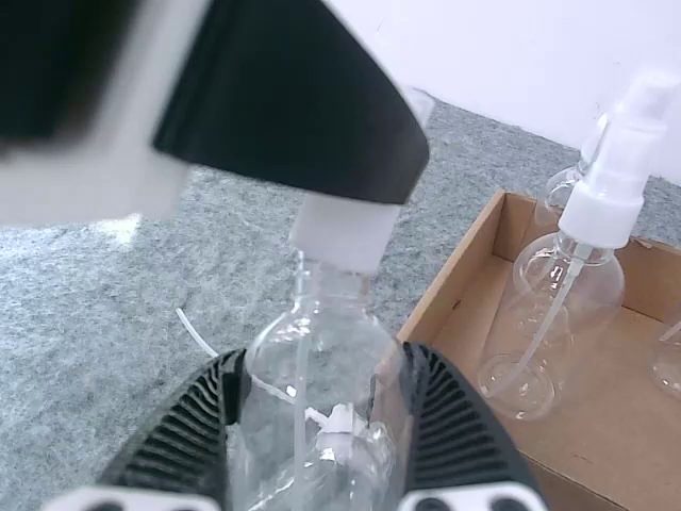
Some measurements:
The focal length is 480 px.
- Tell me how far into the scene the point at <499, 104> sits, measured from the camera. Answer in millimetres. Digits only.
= 436
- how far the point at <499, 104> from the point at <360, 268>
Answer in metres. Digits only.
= 0.385
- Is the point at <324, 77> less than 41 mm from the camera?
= No
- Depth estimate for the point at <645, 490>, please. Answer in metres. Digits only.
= 0.210
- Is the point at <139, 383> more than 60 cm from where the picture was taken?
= No
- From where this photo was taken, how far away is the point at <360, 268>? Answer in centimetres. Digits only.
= 10.3
